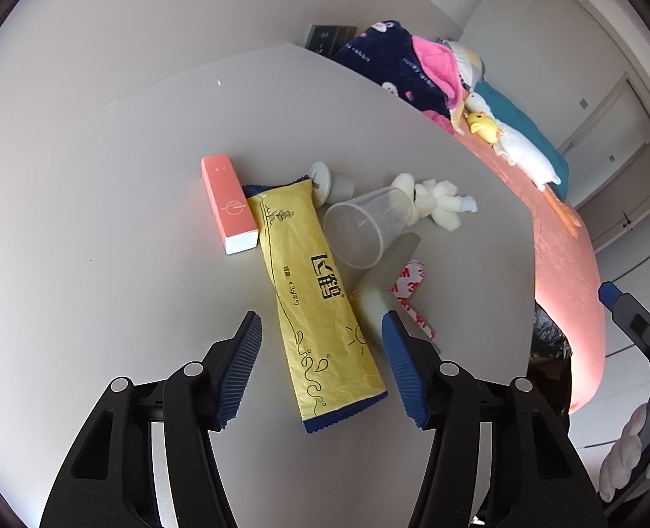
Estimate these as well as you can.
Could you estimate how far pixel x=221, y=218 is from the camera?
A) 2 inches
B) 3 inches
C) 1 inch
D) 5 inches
D)
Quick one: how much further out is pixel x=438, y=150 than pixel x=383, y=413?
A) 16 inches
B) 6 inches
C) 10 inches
B)
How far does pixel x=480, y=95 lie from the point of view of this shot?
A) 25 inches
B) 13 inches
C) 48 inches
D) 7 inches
C)
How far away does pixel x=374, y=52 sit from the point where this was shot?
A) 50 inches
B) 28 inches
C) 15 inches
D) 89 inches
C)
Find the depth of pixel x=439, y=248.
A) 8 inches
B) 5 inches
A)
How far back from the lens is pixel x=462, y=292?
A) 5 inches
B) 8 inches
B)
